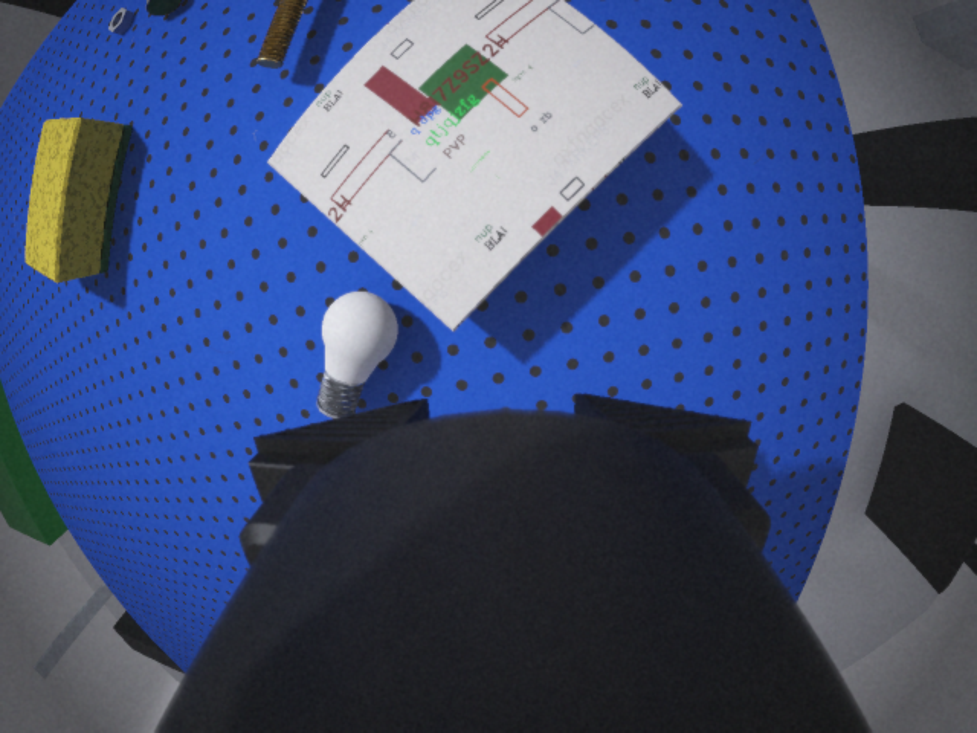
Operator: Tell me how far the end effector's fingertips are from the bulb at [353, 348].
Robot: 5.4 cm
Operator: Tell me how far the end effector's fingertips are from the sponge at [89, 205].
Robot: 23.4 cm
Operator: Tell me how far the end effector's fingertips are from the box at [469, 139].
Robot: 8.6 cm
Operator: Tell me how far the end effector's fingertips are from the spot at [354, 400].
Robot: 5.8 cm
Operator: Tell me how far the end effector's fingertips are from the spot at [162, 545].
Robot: 30.8 cm
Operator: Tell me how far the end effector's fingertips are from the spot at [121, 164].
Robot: 23.9 cm
